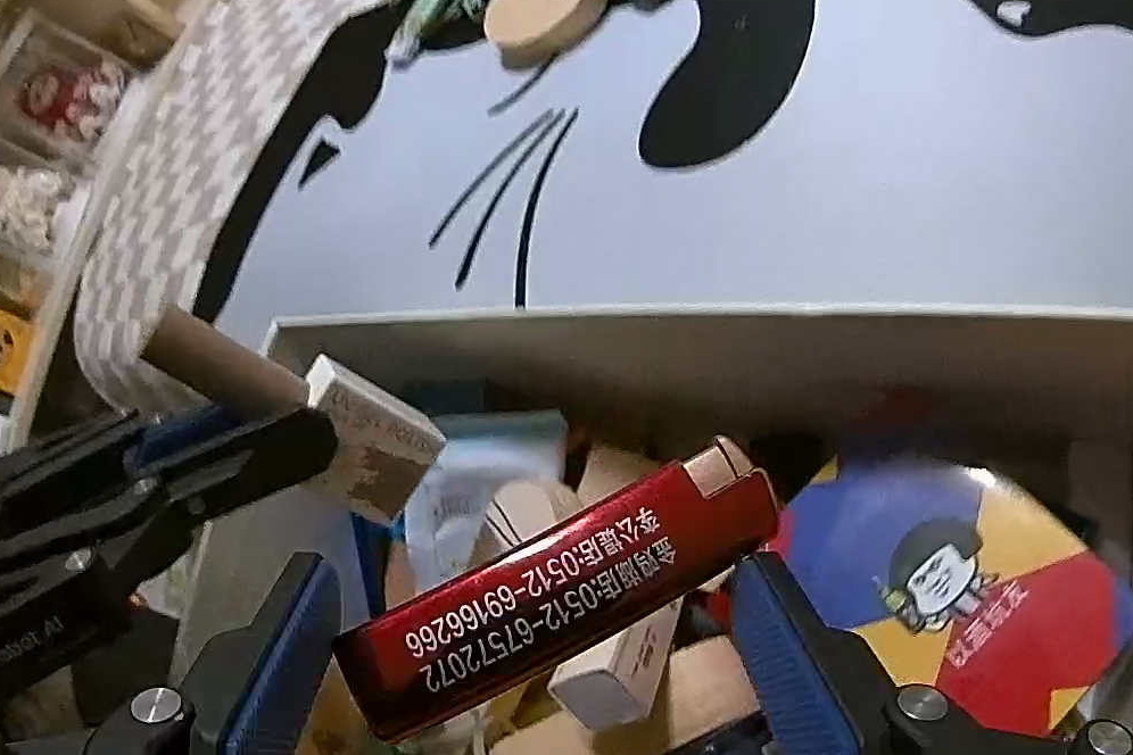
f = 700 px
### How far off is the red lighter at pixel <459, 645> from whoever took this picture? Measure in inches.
About 4.2 in

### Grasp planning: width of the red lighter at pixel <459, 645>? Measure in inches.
About 0.8 in

